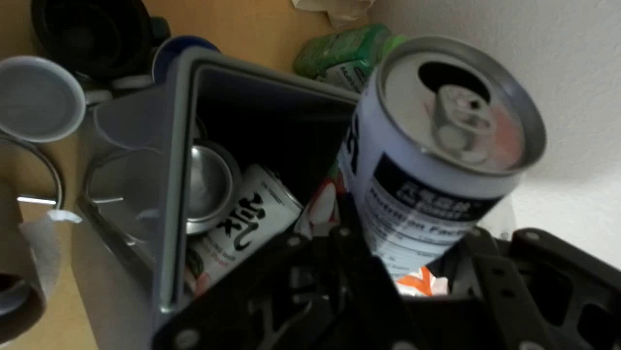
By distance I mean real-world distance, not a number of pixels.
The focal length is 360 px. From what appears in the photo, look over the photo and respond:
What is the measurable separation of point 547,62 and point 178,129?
53.7cm

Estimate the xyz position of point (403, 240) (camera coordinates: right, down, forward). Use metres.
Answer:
(0.032, 0.022, 0.124)

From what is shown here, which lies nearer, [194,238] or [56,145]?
[194,238]

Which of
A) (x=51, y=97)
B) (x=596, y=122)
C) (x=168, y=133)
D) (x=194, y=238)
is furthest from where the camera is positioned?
(x=596, y=122)

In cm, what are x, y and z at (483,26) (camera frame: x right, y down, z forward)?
(26.1, -22.9, 54.7)

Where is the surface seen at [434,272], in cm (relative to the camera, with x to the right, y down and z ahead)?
(4.7, 3.7, 13.7)

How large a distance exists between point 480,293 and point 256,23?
56.9cm

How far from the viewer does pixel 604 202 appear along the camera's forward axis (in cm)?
49.2

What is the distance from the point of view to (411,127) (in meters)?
0.102

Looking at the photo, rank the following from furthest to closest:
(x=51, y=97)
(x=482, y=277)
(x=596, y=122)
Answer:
(x=596, y=122) > (x=51, y=97) > (x=482, y=277)

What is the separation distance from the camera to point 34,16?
0.331 metres

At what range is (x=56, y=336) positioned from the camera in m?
0.443

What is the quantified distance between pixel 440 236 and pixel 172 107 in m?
0.114

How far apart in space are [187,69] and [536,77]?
53.1 centimetres

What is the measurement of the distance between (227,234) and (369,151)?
0.508 feet

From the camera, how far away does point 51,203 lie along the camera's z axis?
409 millimetres

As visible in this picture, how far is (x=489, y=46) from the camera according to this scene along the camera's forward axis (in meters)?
0.548

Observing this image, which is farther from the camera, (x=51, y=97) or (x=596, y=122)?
(x=596, y=122)

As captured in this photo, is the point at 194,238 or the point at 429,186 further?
the point at 194,238

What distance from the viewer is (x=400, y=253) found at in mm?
130

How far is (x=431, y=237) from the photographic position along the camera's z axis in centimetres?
11.9

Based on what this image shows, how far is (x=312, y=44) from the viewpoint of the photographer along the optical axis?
58.1 centimetres

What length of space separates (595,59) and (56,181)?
0.676m
